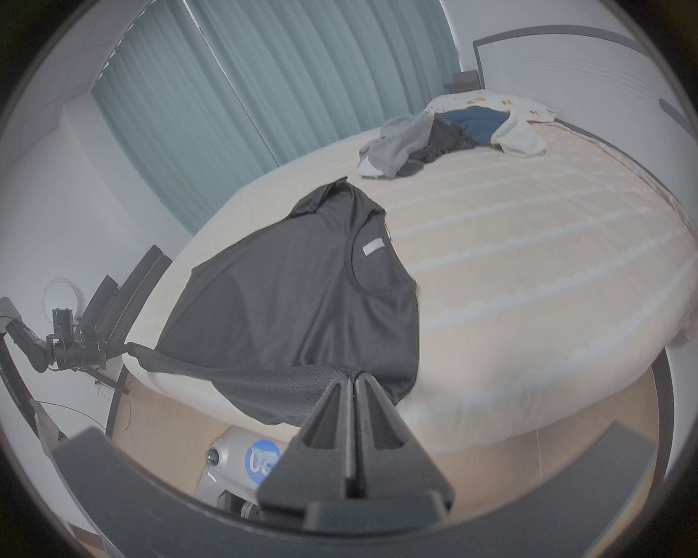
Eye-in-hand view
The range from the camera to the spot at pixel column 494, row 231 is 21.2 centimeters.
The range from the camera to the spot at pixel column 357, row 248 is 28.9 centimeters.
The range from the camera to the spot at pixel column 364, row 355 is 17.7 centimeters.
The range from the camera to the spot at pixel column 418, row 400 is 13.8 centimeters.
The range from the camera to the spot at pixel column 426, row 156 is 38.6 centimeters.
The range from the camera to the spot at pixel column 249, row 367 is 21.9 centimeters.
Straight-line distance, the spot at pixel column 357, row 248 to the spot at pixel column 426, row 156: 31.9 centimeters.
